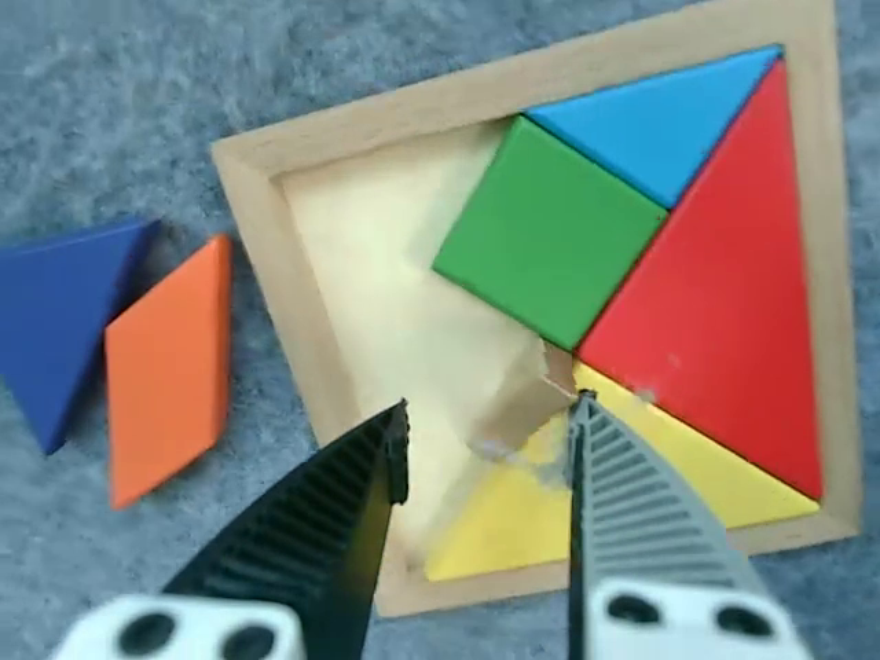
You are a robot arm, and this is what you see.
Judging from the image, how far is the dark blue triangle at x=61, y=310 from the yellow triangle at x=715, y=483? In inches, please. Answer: 5.8
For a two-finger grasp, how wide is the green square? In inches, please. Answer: 1.4
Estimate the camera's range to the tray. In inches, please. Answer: 5.3
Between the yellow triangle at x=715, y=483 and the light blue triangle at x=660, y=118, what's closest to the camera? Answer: light blue triangle
